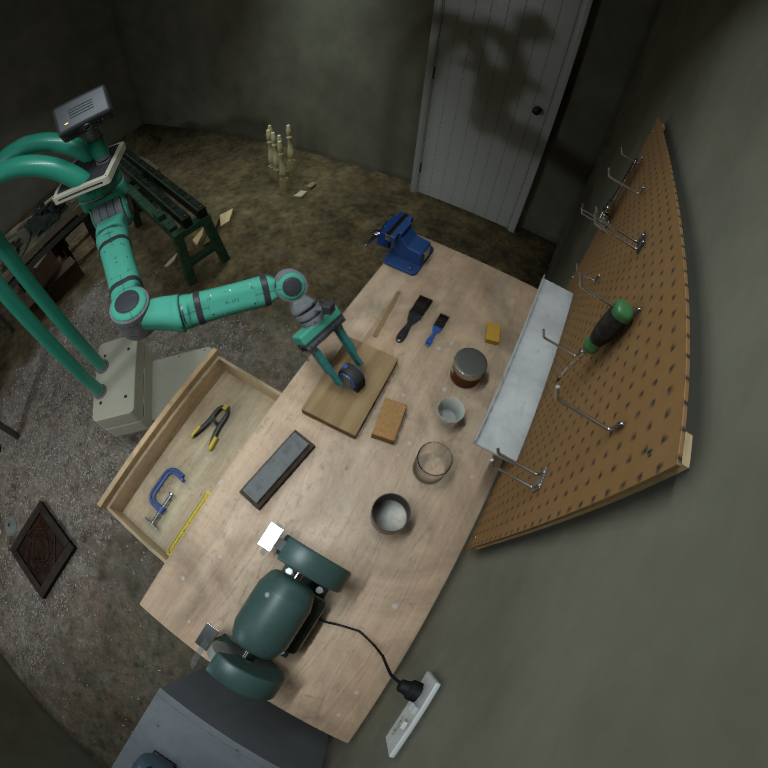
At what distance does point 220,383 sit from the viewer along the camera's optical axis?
4.086 ft

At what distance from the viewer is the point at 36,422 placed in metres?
1.822

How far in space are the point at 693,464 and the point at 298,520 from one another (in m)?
0.855

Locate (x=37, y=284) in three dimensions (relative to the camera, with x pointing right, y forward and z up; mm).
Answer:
(-1302, 1046, 374)

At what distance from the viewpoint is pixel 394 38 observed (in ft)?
6.501

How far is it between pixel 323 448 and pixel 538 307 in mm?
664

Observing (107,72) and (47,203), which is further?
(107,72)

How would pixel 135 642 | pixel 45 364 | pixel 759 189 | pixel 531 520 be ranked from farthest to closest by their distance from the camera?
pixel 45 364, pixel 135 642, pixel 531 520, pixel 759 189

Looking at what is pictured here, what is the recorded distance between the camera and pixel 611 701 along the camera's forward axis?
0.165 meters

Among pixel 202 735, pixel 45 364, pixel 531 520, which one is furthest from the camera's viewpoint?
pixel 45 364

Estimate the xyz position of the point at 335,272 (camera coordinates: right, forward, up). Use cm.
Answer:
(-31.2, 246.1, 71.8)

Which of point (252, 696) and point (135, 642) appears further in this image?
point (135, 642)

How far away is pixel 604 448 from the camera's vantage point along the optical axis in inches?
14.41

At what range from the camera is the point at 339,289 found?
7.852 ft

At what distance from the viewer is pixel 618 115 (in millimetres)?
1633

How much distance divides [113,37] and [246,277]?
3.956 metres

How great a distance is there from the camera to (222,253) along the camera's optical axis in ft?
7.839

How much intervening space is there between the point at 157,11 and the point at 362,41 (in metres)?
2.478

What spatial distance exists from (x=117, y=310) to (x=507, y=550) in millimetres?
922

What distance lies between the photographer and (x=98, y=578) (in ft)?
4.834

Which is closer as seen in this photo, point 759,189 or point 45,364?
point 759,189

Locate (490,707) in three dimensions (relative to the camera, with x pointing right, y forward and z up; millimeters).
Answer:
(109, 298, -331)

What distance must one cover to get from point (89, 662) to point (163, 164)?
13.684 feet
